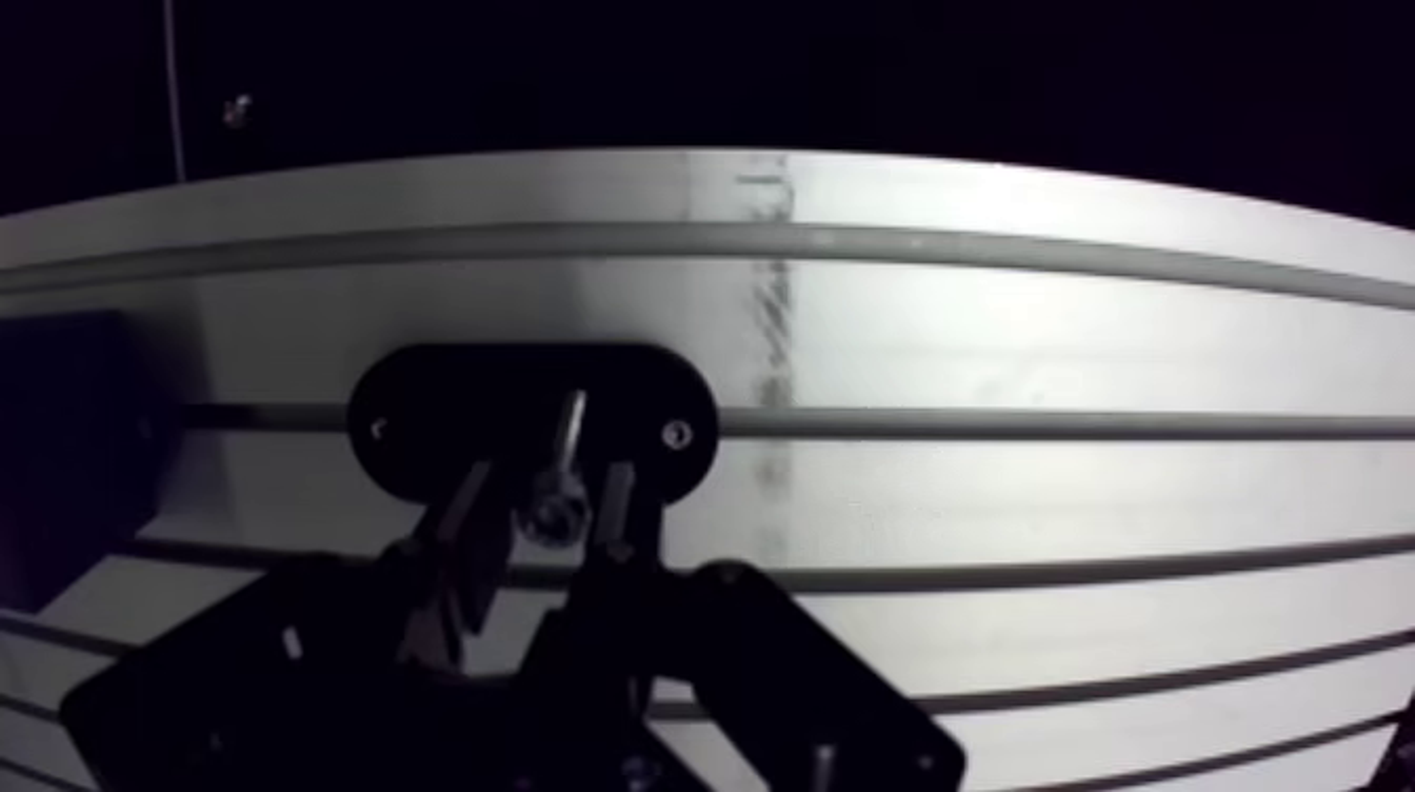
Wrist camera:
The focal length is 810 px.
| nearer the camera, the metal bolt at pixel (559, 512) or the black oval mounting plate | The metal bolt |
